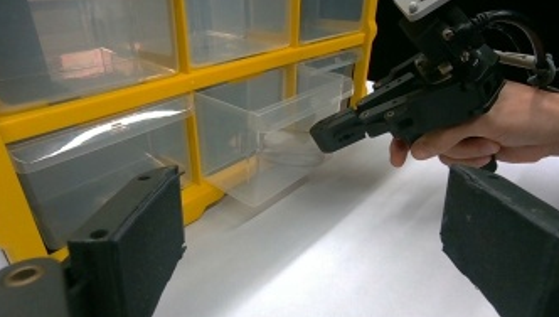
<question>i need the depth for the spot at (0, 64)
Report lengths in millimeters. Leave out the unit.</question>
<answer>185</answer>
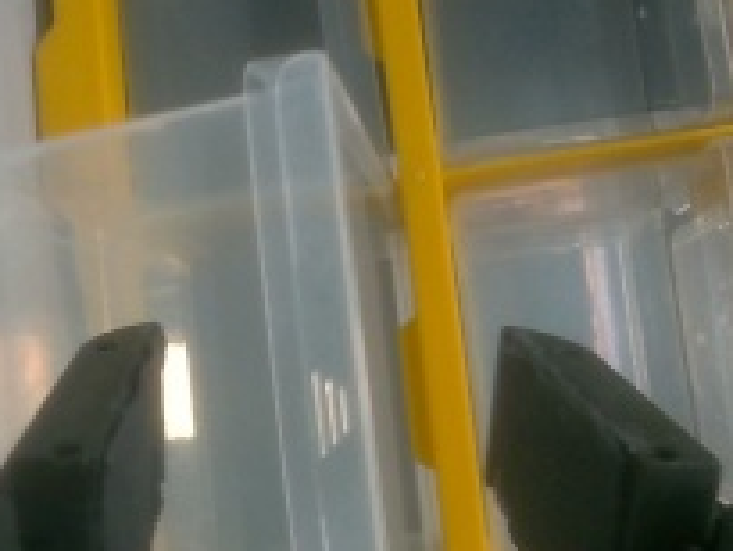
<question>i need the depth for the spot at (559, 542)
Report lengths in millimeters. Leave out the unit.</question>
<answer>82</answer>
